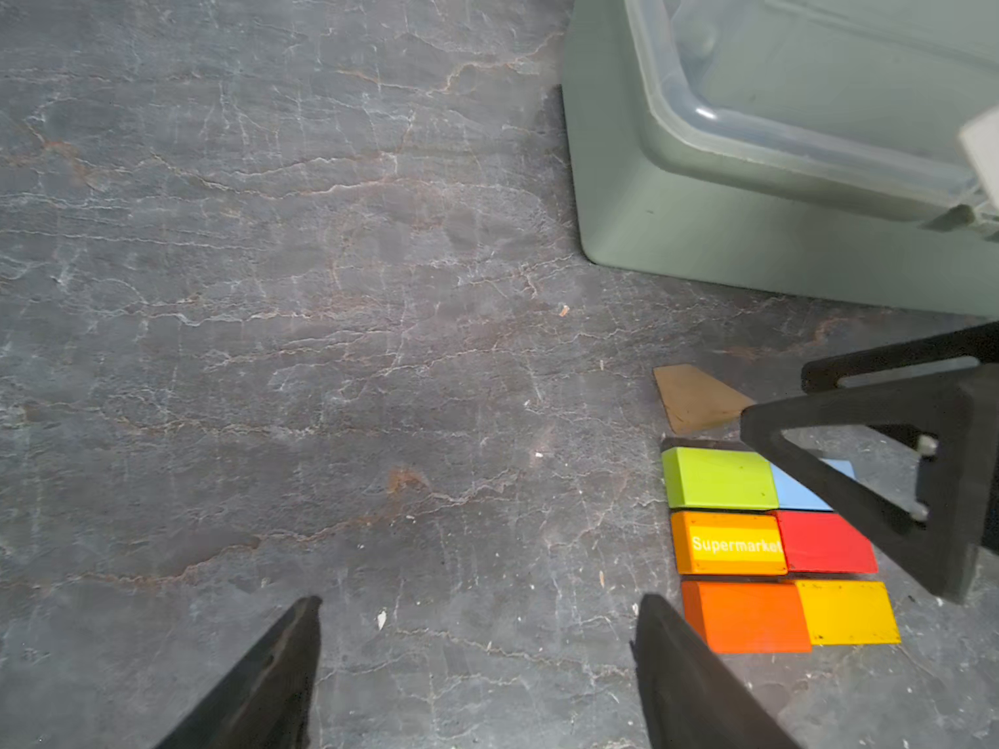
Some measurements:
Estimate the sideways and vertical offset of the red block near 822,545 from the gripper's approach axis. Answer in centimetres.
Move the gripper 19.2 cm to the right and 9.8 cm down.

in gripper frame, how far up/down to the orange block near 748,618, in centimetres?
The gripper should go 11.1 cm down.

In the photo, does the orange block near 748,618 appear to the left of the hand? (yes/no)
No

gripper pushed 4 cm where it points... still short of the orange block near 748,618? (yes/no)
Yes

